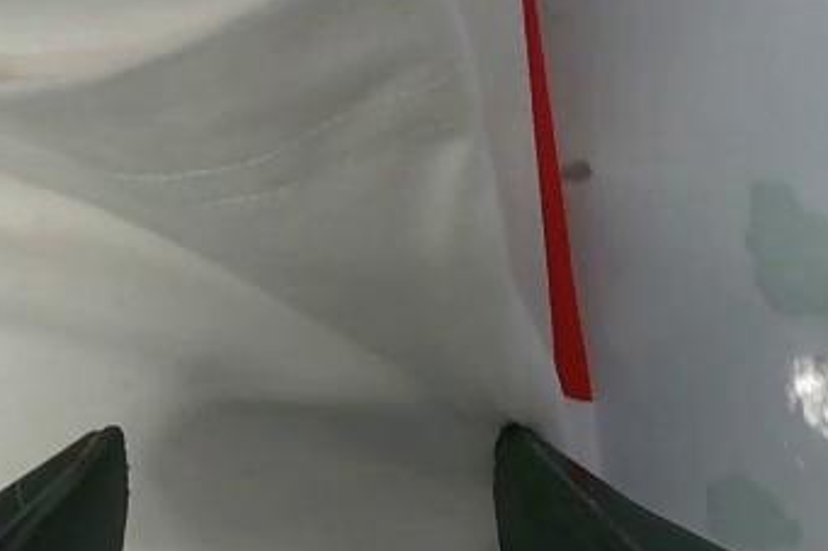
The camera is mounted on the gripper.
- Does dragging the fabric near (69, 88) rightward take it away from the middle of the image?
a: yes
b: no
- b
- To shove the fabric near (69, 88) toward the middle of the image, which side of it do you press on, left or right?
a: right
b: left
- b
